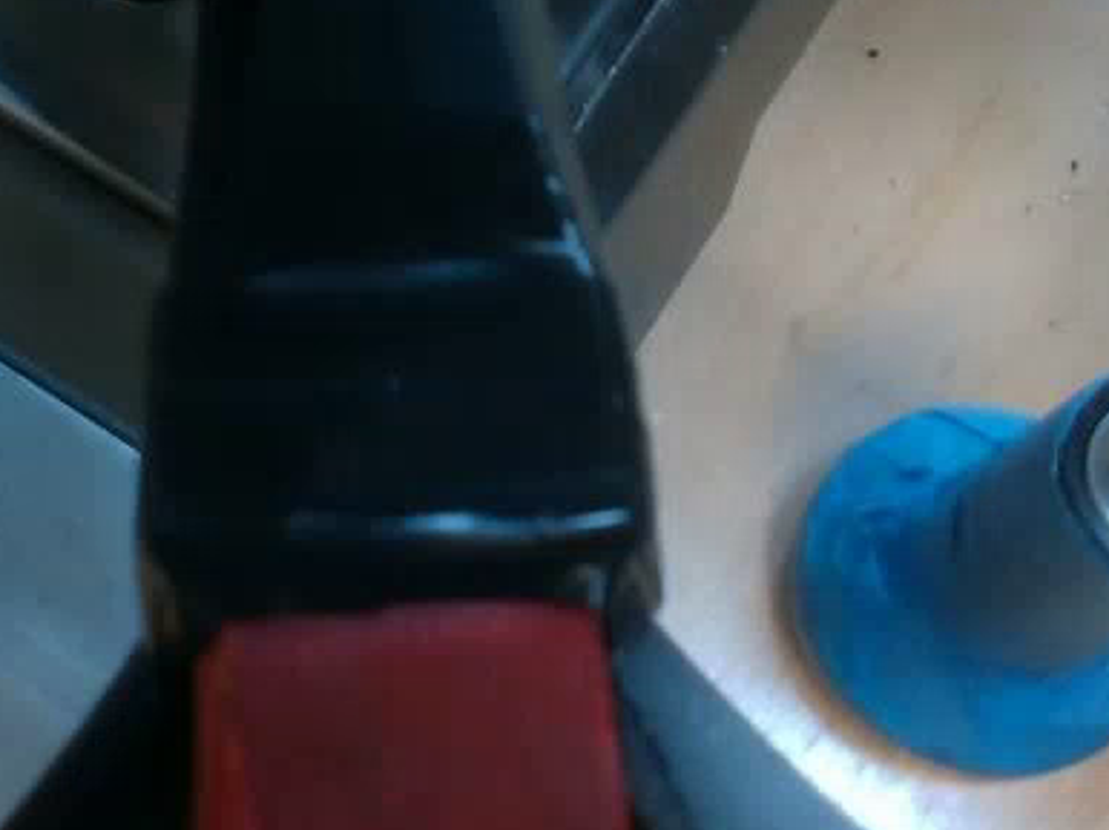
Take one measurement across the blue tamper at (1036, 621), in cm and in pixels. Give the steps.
Real size ≈ 4.7 cm
Edges: (996, 412), (1064, 762)
Apparent size = √((1064 − 996)² + (762 − 412)²) = 357 px
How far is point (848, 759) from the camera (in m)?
0.239
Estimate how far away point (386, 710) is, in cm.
8.4
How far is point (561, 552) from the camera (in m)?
0.086
